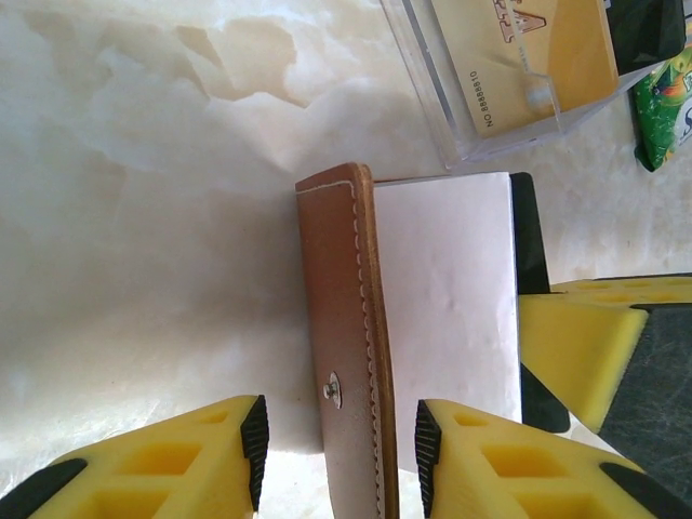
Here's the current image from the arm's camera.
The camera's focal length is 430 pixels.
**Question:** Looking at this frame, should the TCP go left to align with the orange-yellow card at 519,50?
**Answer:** No

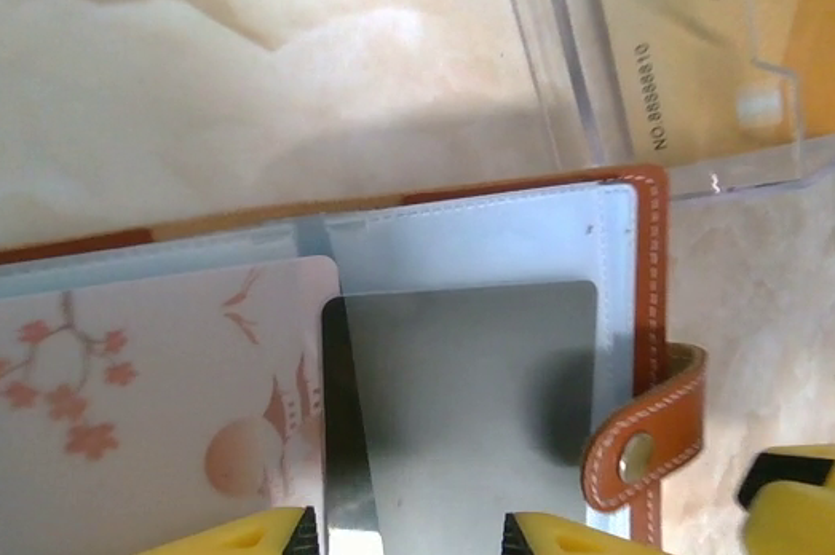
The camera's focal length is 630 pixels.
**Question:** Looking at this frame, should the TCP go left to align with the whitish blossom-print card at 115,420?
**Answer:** Yes

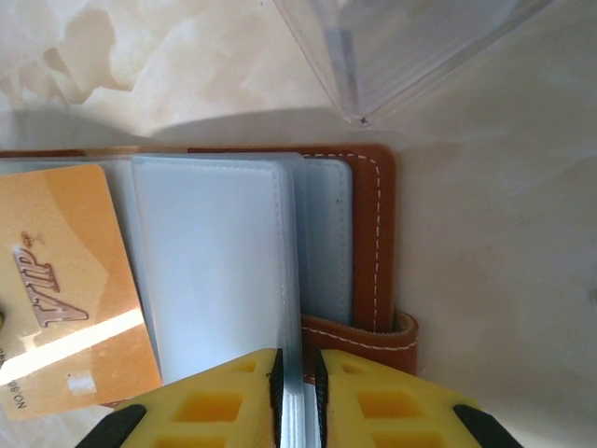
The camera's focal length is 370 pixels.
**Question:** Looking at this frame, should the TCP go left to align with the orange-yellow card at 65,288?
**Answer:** Yes

